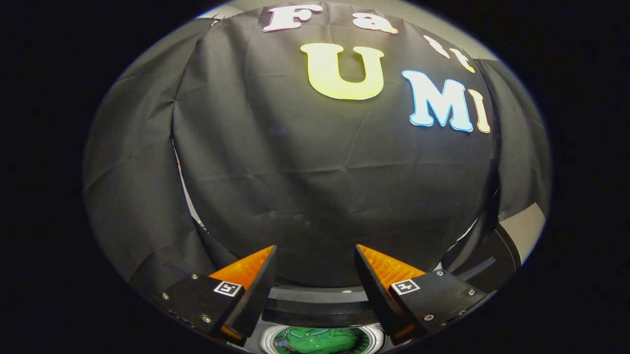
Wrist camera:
> Camera distance of the point at [208, 181]?
a: 78.3 centimeters b: 26.9 centimeters c: 45.9 centimeters
c: 45.9 centimeters
> Camera distance of the point at [440, 252]?
a: 21.7 centimeters b: 71.6 centimeters c: 39.4 centimeters
b: 71.6 centimeters
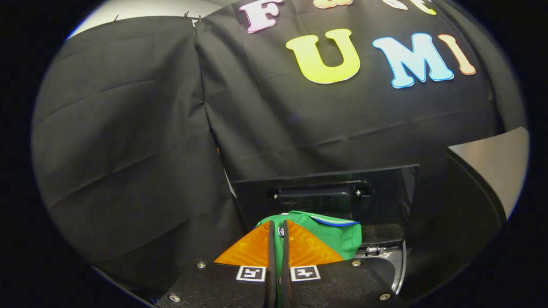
> Camera distance of the black handle block at [321, 196]?
a: 10.5 centimeters b: 28.1 centimeters c: 6.4 centimeters d: 17.1 centimeters
b: 28.1 centimeters
> Camera distance of the point at [194, 75]?
a: 432.8 centimeters b: 133.1 centimeters c: 73.8 centimeters d: 240.1 centimeters
c: 73.8 centimeters
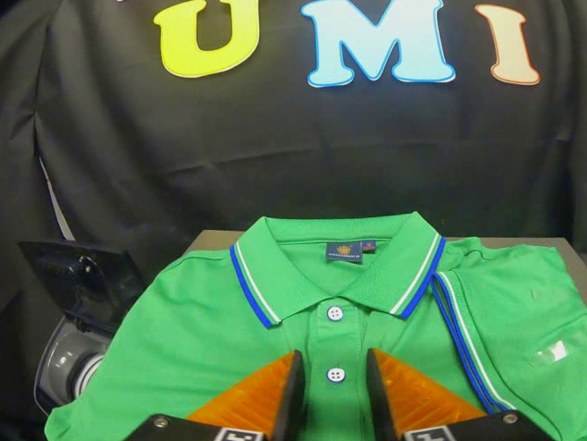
> Camera distance of the point at [369, 165]?
a: 71.2 centimeters b: 129.8 centimeters
a: 71.2 centimeters
> Camera distance of the point at [335, 423]?
a: 18.0 centimeters b: 29.8 centimeters c: 10.8 centimeters
c: 10.8 centimeters
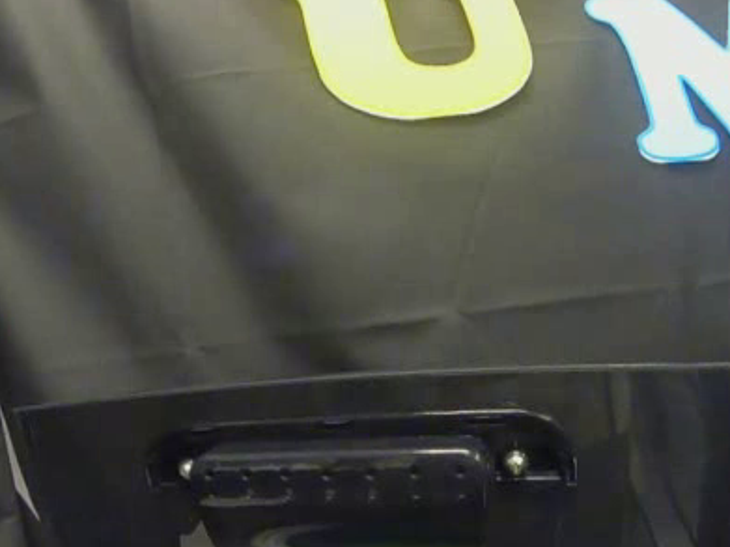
> Camera distance of the handle at [363, 463]?
a: 26.0 centimeters b: 7.6 centimeters c: 14.1 centimeters d: 4.1 centimeters
a: 26.0 centimeters
> Camera distance of the point at [454, 486]?
a: 40.5 centimeters b: 63.8 centimeters c: 25.7 centimeters
c: 25.7 centimeters
